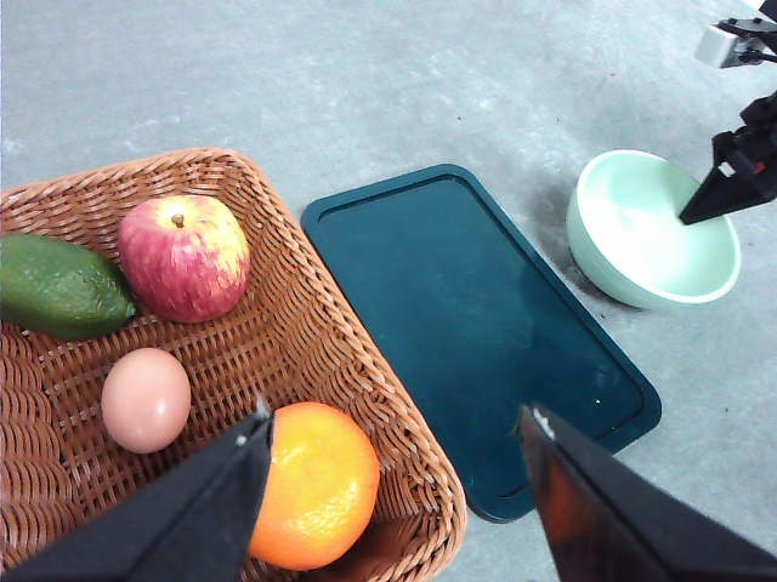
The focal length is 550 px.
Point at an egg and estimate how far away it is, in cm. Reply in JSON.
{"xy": [146, 398], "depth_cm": 28.5}
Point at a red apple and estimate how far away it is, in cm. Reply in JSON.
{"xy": [186, 258], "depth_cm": 30.5}
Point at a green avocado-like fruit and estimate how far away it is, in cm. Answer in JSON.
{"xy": [58, 285], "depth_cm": 30.0}
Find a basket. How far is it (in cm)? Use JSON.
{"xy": [366, 400], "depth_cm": 30.6}
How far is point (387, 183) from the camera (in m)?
0.466
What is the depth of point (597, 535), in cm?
8.9
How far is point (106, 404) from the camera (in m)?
0.284
